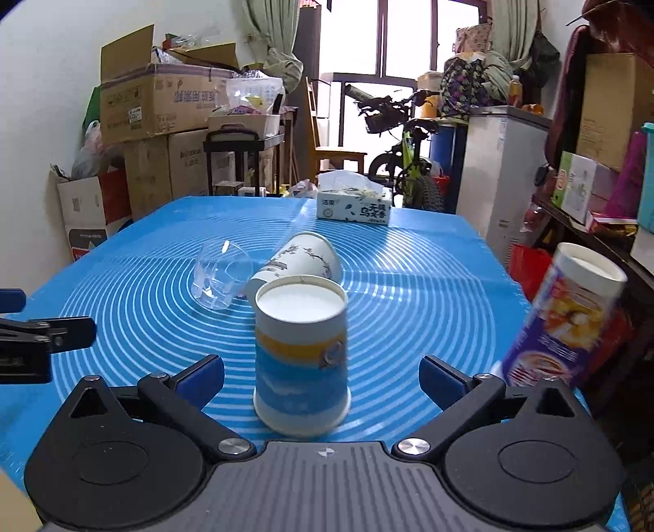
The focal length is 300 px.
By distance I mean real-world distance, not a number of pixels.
A straight line from pixel (86, 372) to pixel (573, 363) would be 38.1 centimeters long.
The picture puts pixel (86, 372) at a depth of 20.1 centimeters.
Between pixel (202, 132) and pixel (436, 139), the greater distance from the camera belongs to pixel (436, 139).
From the viewpoint of this photo, pixel (415, 75) is 241.3 centimeters away.
Between pixel (507, 63) and pixel (573, 363), the more distant from the lens is pixel (507, 63).
In the real scene, pixel (202, 132) and pixel (436, 139) are separated by 179.5 centimeters, point to point.
The distance from the camera to pixel (393, 477) is 4.8 centimeters.
